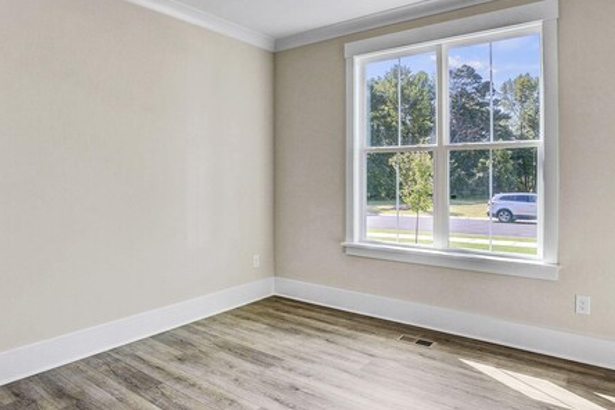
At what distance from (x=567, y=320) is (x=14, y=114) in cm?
379

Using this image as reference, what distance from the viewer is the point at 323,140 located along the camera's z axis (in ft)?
13.5

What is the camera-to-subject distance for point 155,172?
3376 mm

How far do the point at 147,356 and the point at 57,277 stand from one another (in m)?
0.79

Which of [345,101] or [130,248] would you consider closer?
[130,248]

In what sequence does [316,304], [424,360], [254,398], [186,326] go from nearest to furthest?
[254,398], [424,360], [186,326], [316,304]

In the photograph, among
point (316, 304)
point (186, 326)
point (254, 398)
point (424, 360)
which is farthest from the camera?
point (316, 304)

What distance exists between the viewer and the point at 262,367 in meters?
2.82

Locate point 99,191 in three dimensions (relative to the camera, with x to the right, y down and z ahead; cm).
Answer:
(-146, -9, 302)

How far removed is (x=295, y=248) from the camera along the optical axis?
4.38 meters

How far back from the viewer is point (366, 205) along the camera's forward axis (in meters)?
4.01

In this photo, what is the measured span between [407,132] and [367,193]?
670mm

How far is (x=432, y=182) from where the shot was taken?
356 centimetres

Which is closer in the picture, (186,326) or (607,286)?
(607,286)

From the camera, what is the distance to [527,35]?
3109 millimetres

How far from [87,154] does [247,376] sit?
1821 millimetres

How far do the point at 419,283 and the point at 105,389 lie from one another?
239 centimetres

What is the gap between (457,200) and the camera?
3.44m

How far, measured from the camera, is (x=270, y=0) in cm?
332

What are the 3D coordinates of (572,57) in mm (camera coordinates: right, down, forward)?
(1773, -988, 2862)

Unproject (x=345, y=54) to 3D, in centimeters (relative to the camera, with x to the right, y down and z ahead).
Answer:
(35, -138, 391)

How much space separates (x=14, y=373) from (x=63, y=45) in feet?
6.79

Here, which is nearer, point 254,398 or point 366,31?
point 254,398
